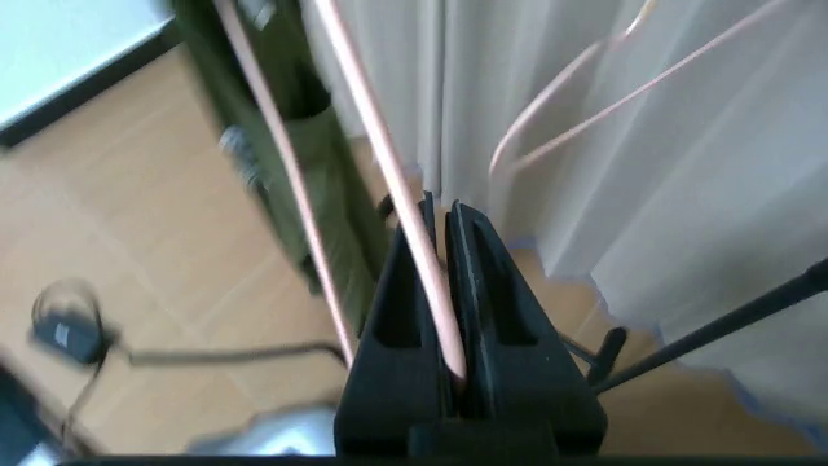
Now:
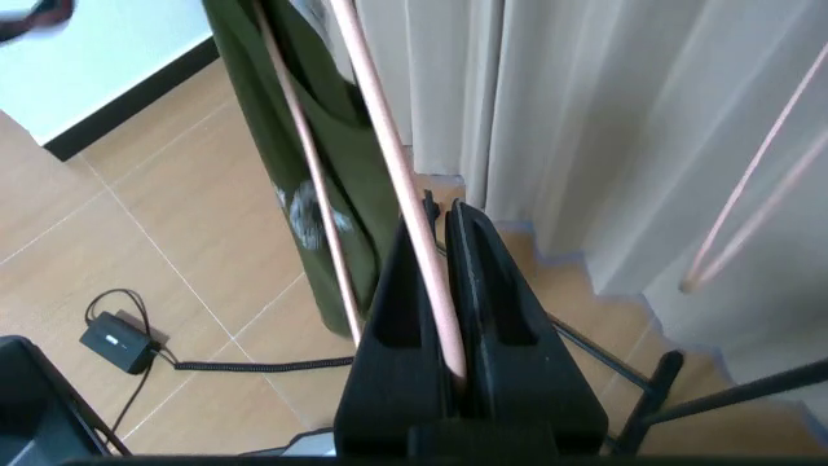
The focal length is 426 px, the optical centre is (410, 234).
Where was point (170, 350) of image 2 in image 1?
[125, 340]
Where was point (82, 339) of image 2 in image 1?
[28, 333]
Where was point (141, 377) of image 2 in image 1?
[94, 367]
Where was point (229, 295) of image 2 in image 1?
[187, 286]
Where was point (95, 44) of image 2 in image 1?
[39, 29]
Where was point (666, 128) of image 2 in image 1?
[601, 115]
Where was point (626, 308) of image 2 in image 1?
[574, 289]
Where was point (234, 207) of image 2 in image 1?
[192, 198]
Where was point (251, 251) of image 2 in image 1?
[209, 242]
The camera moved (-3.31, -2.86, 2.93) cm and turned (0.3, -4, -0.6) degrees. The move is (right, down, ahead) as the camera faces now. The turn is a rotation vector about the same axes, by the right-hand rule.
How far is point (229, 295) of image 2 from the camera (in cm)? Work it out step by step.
Same point in image 1: (187, 286)
Lens distortion: small
Without the rotation = (187, 286) rotated by (-0.3, 4, 0.6) degrees = (223, 284)
Parallax in y = 284 − 295 = -11 px
Pixels from centre = 284 − 234 = 50 px
Depth = (focal length × move down − pixels from centre × move ahead) / parallax = (426 × (-2.86) − 50 × 2.93) / (-11) = (-1218.36 − 146.5) / (-11) = -1364.86 / (-11) = 124.1 cm
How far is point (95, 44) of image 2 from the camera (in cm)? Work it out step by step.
Same point in image 1: (39, 29)
Lens distortion: small
Without the rotation = (39, 29) rotated by (-0.3, 4, 0.6) degrees = (91, 39)
Parallax in y = 39 − 44 = -5 px, too small to triangulate
Depth ≈ 152.2 cm
